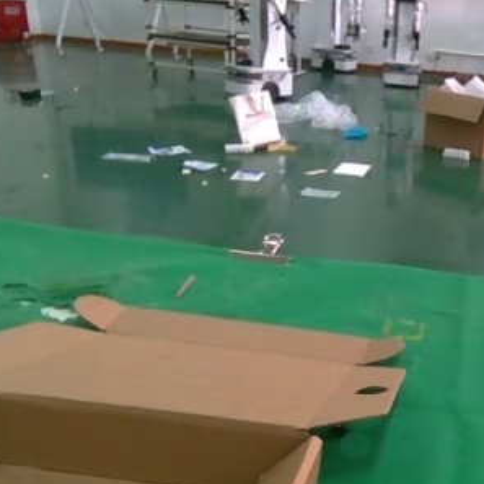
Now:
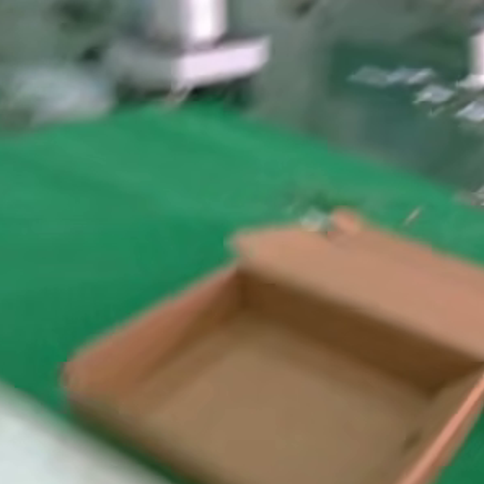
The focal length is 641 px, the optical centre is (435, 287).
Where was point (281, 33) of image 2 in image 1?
[3, 124]
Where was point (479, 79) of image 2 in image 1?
[245, 142]
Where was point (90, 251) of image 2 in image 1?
out of view
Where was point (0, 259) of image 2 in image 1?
out of view
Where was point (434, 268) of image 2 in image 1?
[222, 338]
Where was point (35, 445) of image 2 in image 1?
out of view
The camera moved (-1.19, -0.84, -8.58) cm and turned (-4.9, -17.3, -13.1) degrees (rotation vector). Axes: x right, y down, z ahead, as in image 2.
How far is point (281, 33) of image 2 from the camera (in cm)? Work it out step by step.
Match in image 1: (3, 124)
Lens distortion: too large to triangulate
Depth by eye ≈ 443.8 cm
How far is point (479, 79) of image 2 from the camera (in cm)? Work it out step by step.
Match in image 1: (245, 142)
Lens distortion: small
With the camera's turn undone = (245, 142) rotated by (4.9, 17.3, 13.1) degrees = (483, 72)
Parallax in y = 72 - 79 = -7 px, too small to triangulate
Depth by eye ≈ 408.9 cm
